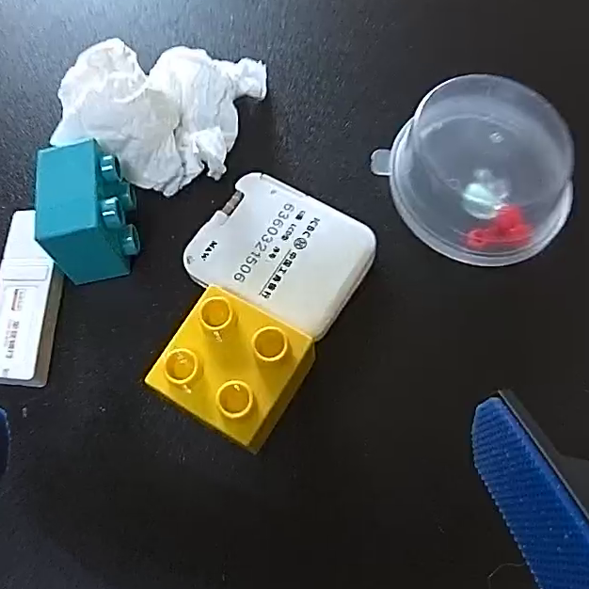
Question: Width of the yellow brick please. I need it in mm.
Answer: Around 33 millimetres across.

Question: Which is nearer to the camera, would you say: the yellow brick or the tissue?
Answer: The yellow brick sits closer.

Question: How far away from the viewer does the teal block sit (mm)?
Answer: About 155 millimetres from the camera.

Question: Let me check the distance from the teal block @ (83, 198) to the yellow brick @ (234, 364). I need it in mm.
Answer: Straight line: 61 millimetres.

